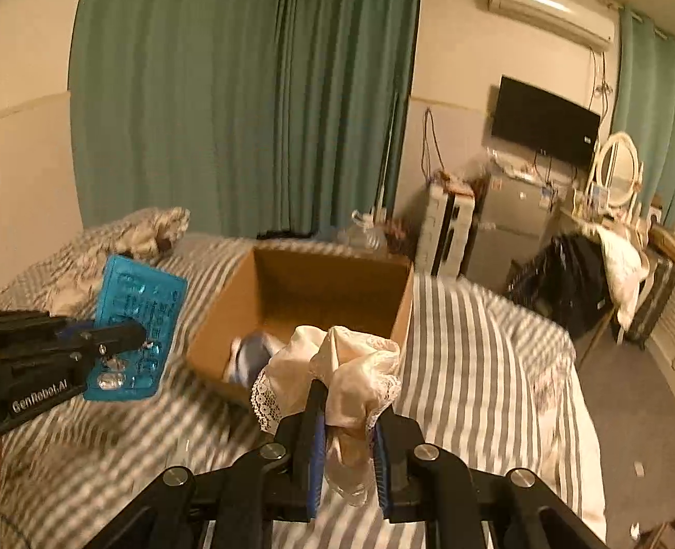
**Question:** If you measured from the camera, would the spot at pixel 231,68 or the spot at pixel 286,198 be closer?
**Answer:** The spot at pixel 231,68.

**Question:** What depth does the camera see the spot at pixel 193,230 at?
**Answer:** 4.9 feet.

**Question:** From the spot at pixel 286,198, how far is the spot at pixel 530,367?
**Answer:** 7.0 feet.

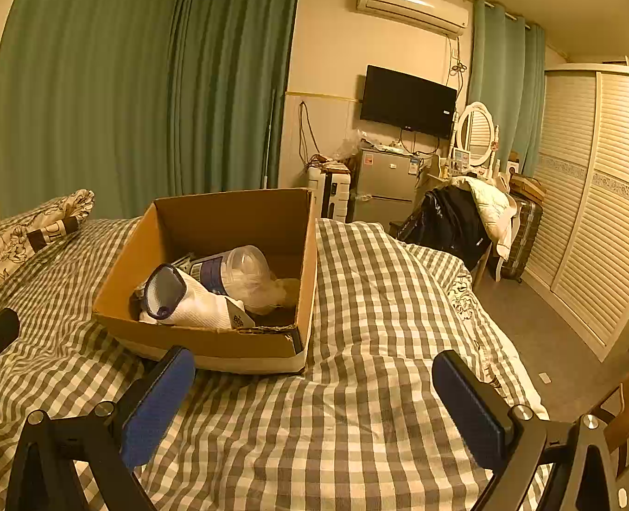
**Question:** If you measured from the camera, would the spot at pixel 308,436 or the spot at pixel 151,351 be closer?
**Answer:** The spot at pixel 308,436.

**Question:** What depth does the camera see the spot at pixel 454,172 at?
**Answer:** 6.0 feet.

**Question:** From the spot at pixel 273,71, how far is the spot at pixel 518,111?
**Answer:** 6.5 feet.

